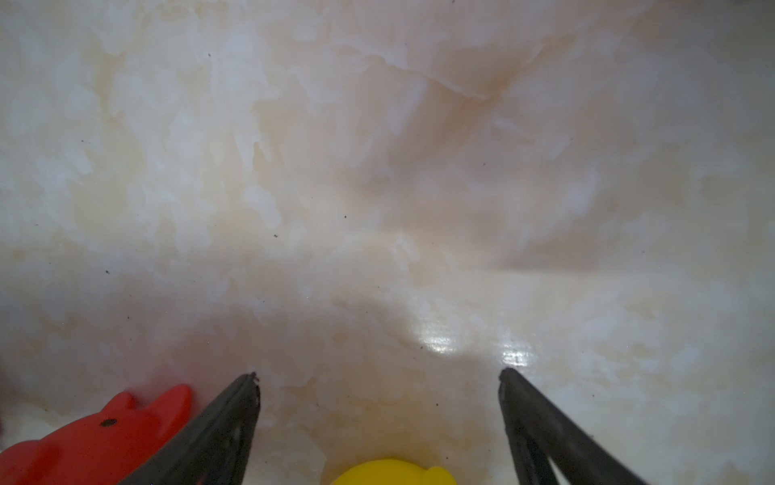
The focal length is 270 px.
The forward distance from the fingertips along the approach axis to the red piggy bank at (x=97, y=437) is 23 mm.
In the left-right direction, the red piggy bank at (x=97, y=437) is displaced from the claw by 154 mm to the left.
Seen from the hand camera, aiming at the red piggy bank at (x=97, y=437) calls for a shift down.
